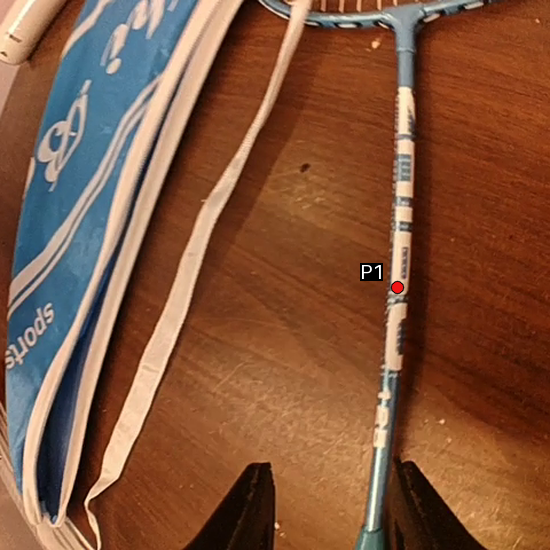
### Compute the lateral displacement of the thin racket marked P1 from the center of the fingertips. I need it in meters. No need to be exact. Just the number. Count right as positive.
0.02

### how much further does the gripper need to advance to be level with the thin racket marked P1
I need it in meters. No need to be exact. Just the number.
0.06

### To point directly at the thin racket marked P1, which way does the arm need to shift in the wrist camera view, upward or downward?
up

